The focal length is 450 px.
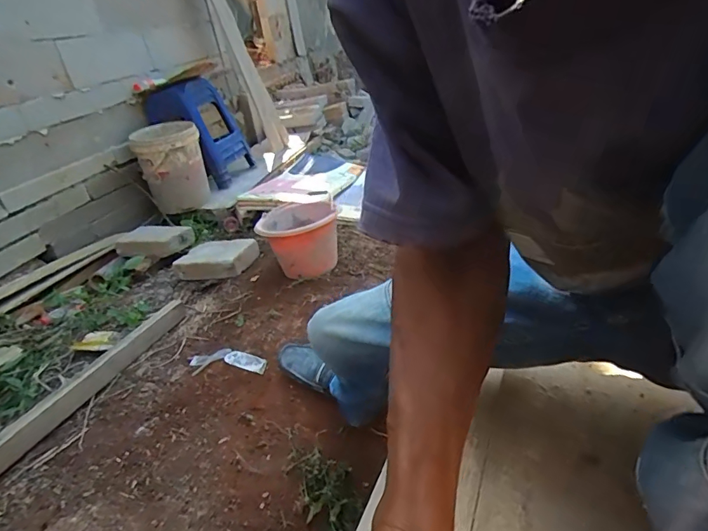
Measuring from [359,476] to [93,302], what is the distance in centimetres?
113.6

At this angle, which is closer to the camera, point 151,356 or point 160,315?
point 151,356

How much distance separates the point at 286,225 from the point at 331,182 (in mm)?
977

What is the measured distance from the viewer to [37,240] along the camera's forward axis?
1706 mm

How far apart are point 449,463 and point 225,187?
7.673 feet

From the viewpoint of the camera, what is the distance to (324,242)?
4.741 ft

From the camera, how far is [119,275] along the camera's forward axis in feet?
5.551

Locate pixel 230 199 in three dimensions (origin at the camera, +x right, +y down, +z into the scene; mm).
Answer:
(-668, -355, 2408)

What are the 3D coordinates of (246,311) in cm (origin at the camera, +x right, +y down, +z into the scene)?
(-32.2, 13.6, 132.5)

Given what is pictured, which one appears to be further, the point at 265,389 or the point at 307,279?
the point at 307,279

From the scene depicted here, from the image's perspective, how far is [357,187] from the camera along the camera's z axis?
2468 millimetres

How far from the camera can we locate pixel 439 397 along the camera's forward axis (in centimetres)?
27.2

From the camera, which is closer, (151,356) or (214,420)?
(214,420)

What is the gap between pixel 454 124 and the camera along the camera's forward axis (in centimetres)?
24.9

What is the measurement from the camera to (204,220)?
2.146 meters

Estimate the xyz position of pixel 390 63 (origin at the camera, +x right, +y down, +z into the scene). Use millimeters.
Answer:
(20, -111, 249)

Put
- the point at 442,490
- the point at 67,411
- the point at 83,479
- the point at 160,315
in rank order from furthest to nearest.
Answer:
the point at 160,315 → the point at 67,411 → the point at 83,479 → the point at 442,490

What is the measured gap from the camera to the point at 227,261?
156.0 centimetres

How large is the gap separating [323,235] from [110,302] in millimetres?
782

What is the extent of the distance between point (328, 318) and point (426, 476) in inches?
13.96

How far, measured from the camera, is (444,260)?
0.300 metres

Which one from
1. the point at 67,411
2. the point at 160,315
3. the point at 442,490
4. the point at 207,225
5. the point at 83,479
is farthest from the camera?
the point at 207,225

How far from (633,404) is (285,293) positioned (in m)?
1.023
